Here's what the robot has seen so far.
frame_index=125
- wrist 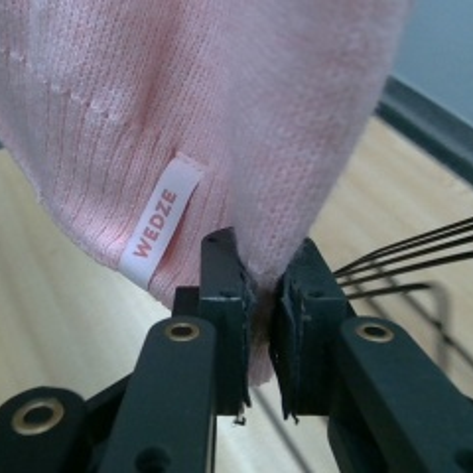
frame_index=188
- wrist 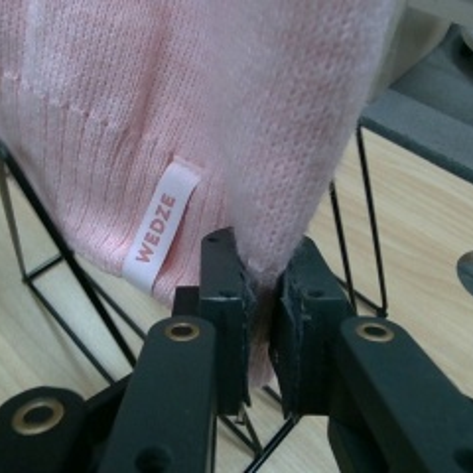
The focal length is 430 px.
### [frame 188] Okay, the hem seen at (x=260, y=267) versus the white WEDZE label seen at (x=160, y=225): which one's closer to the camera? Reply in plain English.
The hem, it seems.

